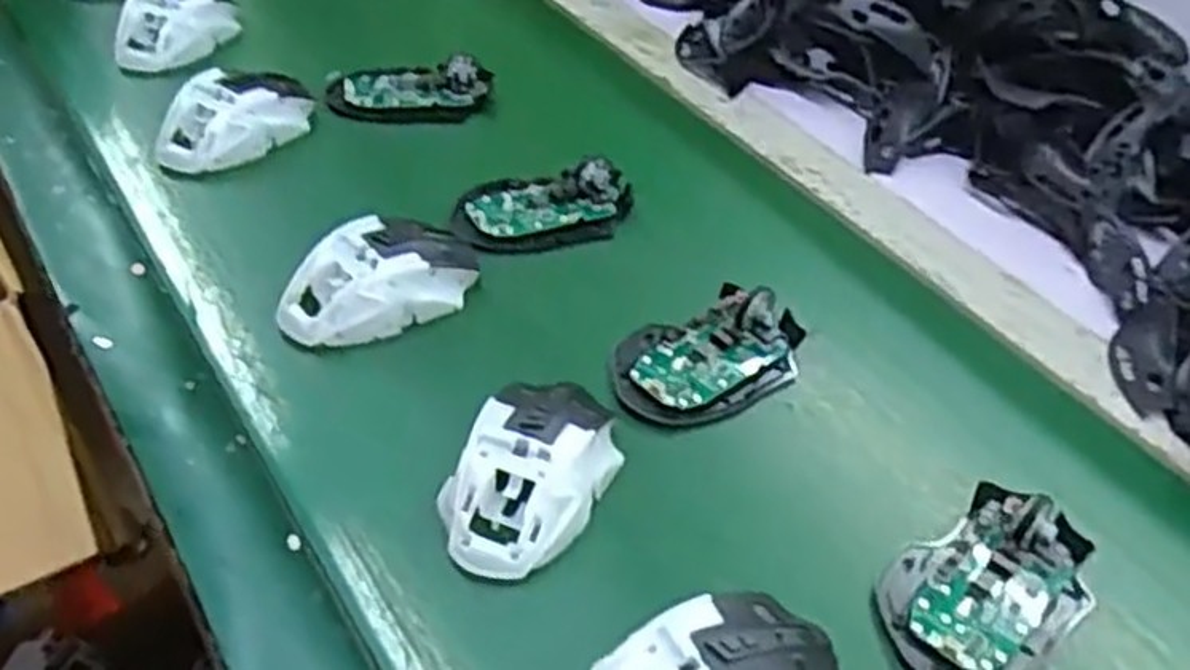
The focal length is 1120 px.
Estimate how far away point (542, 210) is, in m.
0.696
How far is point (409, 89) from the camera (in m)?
0.800
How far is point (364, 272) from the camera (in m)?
0.614
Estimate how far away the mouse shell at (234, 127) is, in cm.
75.6
